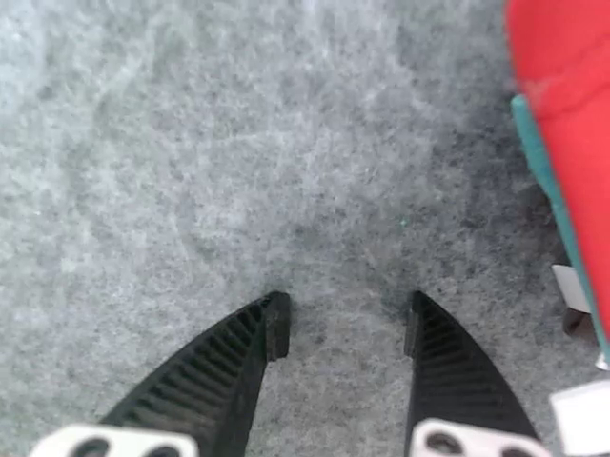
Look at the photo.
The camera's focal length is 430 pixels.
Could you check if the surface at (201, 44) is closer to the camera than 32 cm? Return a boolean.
true
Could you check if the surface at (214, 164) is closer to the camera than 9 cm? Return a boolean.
false
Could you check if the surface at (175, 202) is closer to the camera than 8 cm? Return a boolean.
false
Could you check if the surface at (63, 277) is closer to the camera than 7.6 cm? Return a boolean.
false
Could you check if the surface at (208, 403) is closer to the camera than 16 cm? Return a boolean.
true
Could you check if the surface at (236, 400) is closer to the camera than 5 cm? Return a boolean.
false
